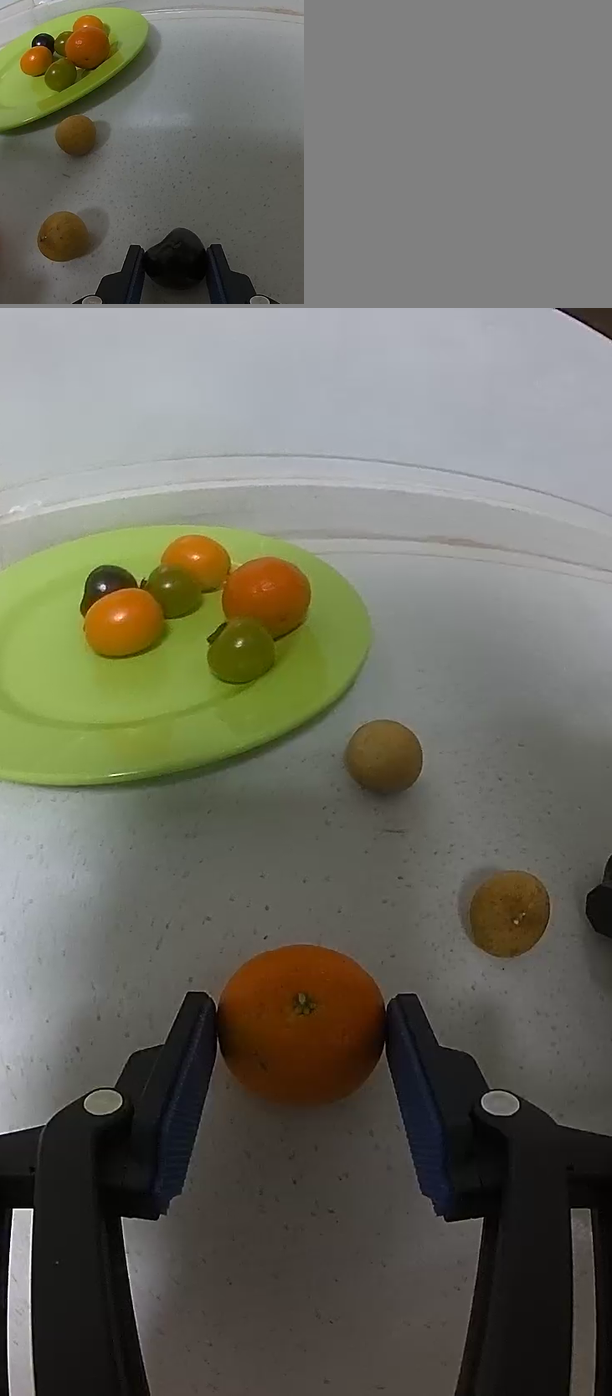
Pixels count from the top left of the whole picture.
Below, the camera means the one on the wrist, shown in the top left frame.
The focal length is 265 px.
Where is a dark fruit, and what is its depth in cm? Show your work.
Position in the image: (176, 258)
Edges: (154, 281), (202, 243)
Apparent size = √((202 - 154)² + (281 - 243)²) = 61 px
Real size ≈ 2.7 cm
Depth = focal length · real size / apparent size = 265 · 2.7 / 61 = 11.7 cm
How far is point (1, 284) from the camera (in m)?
0.13
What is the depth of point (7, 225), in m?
0.15
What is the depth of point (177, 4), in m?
0.28
